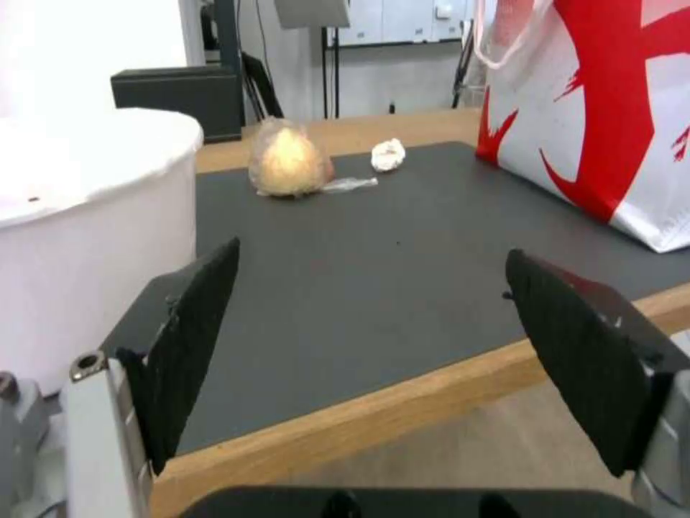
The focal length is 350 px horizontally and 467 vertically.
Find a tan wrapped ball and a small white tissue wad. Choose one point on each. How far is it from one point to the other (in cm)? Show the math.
Tan wrapped ball: at (287, 160), depth ≈ 41.1 cm
Small white tissue wad: at (389, 154), depth ≈ 50.7 cm
Difference in the image plane ≈ 13.4 cm
Depth difference = 50.7 − 41.1 = 9.6 cm
Straight-line distance = √(difference in the image plane² + depth difference²) = √(13.4² + 9.6²) = 16.5 cm
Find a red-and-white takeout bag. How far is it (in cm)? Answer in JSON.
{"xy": [611, 107], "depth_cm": 31.9}
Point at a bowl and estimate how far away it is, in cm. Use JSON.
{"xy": [93, 237], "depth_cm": 17.6}
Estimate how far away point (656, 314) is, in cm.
26.2
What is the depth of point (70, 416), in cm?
6.3
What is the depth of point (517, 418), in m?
1.229
